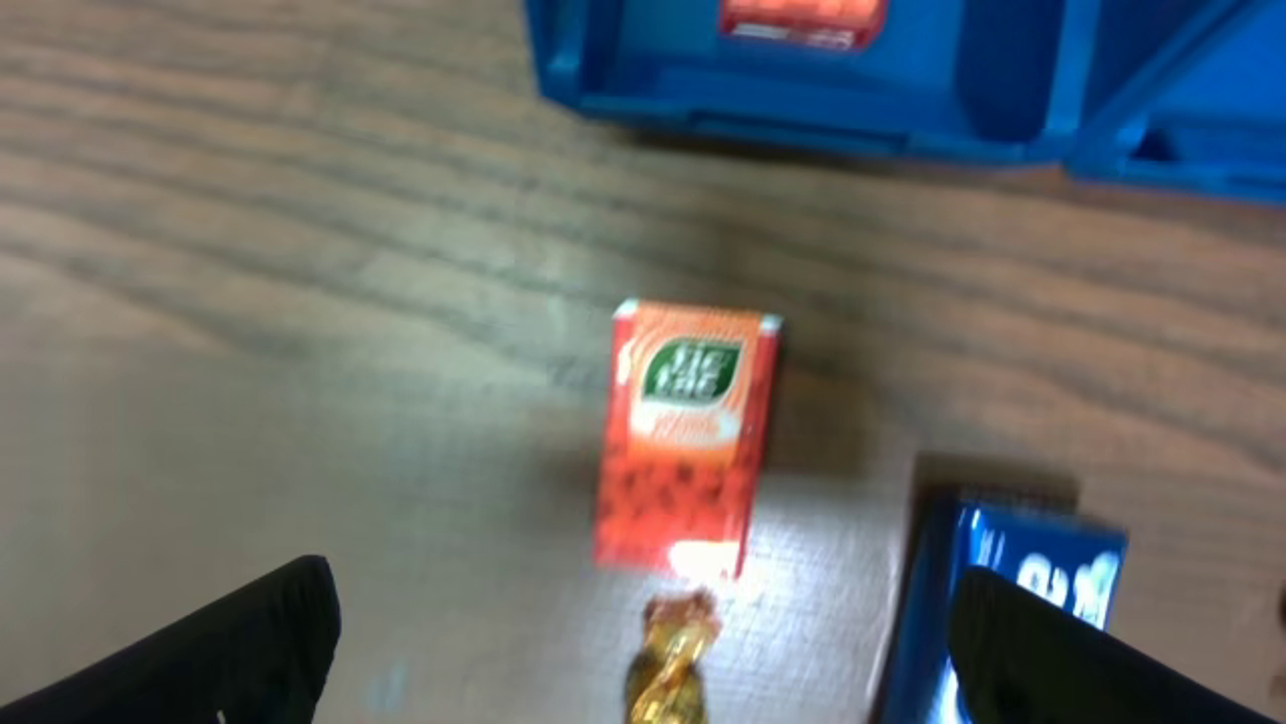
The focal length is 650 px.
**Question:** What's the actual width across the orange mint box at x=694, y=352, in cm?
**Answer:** ~3.7 centimetres

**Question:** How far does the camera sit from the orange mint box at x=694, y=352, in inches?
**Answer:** ~5.9 inches

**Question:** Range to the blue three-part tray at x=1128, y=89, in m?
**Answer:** ~0.106 metres

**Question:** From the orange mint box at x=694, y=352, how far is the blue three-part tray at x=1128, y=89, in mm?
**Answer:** ~91 millimetres

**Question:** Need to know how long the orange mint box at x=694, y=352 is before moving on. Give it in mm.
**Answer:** ~64 millimetres

